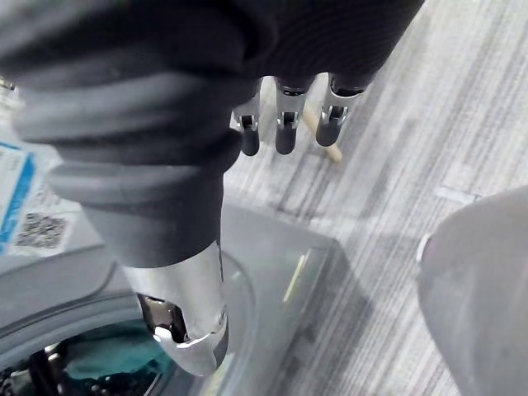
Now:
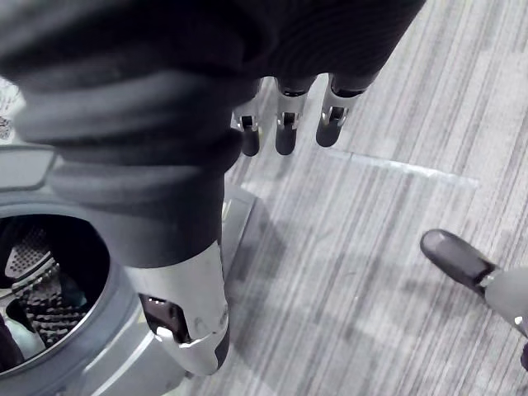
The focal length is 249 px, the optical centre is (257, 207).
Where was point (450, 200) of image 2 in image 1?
out of view
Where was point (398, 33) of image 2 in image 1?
on the gripper
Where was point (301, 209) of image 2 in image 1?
[396, 263]
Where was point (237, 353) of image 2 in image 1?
out of view
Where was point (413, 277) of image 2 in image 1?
out of view
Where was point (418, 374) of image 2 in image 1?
out of view
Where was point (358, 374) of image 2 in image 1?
out of view
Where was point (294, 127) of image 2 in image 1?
on the gripper
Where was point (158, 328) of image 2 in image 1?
on the gripper
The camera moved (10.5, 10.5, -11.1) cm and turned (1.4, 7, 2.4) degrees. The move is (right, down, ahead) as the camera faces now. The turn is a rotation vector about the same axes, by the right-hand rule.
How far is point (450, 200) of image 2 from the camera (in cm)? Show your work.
Same point in image 1: out of view, so can't triangulate
Depth ≈ 49.6 cm
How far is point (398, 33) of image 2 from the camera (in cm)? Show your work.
Same point in image 1: it moves with the camera, so can't triangulate
Depth ≈ 6.4 cm
